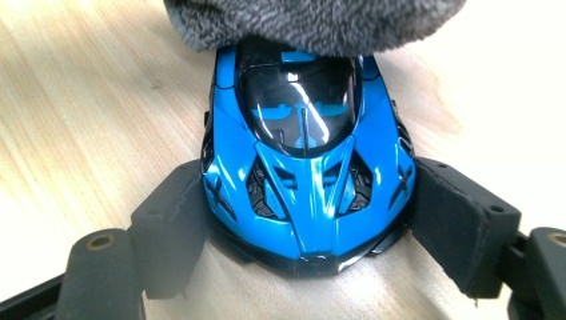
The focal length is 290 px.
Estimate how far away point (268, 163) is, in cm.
7.7
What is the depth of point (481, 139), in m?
0.121
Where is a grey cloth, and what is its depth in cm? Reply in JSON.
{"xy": [327, 27], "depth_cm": 8.9}
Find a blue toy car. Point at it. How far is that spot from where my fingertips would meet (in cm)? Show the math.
Where the fingertips would meet: at (305, 176), depth ≈ 11.2 cm
Blue toy car: at (309, 170), depth ≈ 7.6 cm
Forward = object depth - fingertip depth = 7.6 - 11.2 = -3.6 cm
Right of the fingertips ≈ -0.2 cm
Down from the fingertips ≈ -0.4 cm
Total distance = √(forward² + right² + down²) = √((-3.6)² + (-0.2)² + (-0.4)²) = 3.6 cm
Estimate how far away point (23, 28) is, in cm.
16.5
